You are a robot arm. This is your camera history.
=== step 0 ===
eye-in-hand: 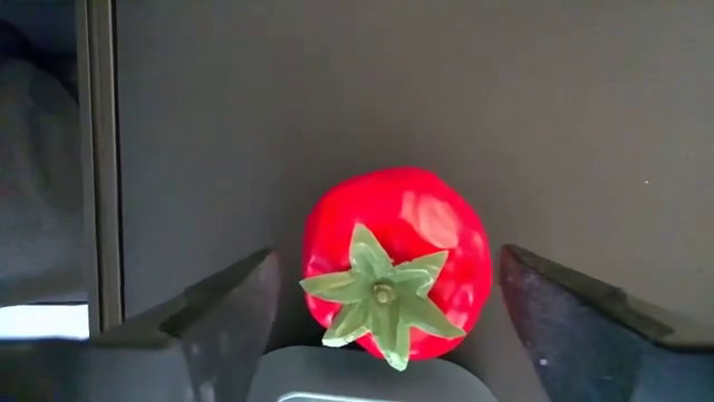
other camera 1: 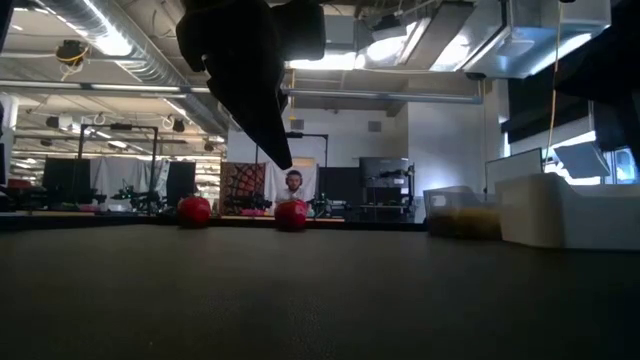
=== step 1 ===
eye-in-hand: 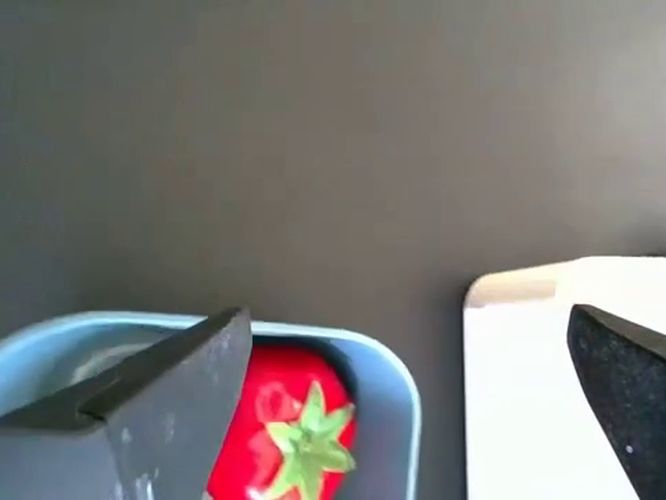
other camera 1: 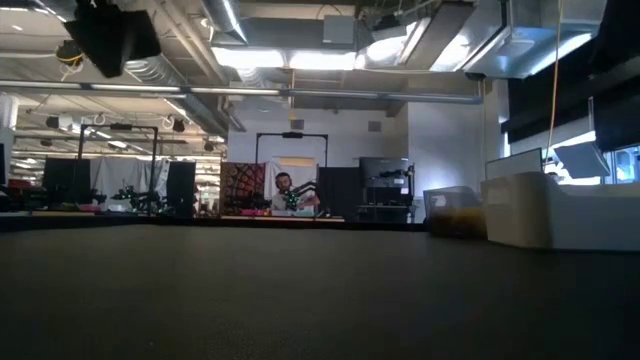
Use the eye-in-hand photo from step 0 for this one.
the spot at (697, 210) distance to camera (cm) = 15.2
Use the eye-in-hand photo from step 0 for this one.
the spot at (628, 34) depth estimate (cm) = 15.0
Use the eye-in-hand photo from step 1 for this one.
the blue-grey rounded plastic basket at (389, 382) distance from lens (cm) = 18.5
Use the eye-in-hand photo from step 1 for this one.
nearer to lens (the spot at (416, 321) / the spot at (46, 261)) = spot at (46, 261)
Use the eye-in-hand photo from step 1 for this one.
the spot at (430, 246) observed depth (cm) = 27.2
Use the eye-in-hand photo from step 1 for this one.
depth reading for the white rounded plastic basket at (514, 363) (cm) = 23.3
